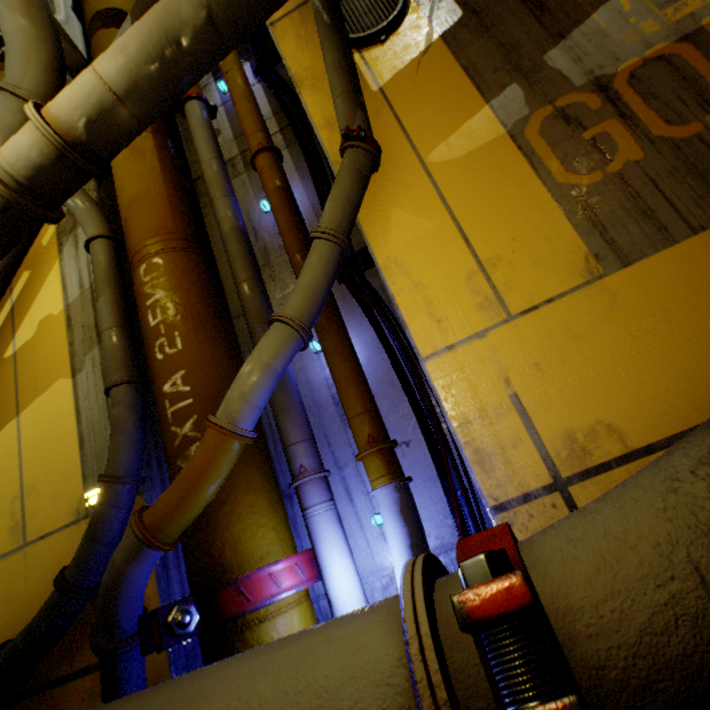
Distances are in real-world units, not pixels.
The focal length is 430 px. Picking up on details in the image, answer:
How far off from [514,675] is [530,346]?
2.03 metres

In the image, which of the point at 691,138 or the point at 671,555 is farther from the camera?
the point at 691,138

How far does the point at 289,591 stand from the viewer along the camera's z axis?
2.72 meters

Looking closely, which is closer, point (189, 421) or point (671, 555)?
point (671, 555)

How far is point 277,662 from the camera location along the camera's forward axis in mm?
1715

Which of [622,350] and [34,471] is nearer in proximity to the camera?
[622,350]

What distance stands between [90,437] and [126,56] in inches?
117

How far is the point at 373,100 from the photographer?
3.76 meters

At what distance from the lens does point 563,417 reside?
2.60 metres

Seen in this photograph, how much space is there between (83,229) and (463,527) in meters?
4.27

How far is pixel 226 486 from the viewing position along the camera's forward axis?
2985 millimetres

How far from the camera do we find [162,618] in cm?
251

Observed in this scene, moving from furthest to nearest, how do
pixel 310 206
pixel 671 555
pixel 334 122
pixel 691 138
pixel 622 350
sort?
pixel 310 206
pixel 334 122
pixel 691 138
pixel 622 350
pixel 671 555

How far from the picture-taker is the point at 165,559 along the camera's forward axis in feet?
10.9

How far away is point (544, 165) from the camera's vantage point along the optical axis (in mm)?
3082

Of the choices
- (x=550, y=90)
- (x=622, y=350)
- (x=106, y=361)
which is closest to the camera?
(x=622, y=350)

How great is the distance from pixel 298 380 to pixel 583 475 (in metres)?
2.29

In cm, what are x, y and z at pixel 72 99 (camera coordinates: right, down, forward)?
(-199, -181, 306)

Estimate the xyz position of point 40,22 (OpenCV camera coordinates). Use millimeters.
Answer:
(-3080, -3271, 4247)

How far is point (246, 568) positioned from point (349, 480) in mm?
968

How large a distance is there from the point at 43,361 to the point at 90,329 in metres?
0.59

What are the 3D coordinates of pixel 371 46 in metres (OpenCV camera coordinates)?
(0.15, -2.87, 3.94)

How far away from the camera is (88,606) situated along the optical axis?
3.31m
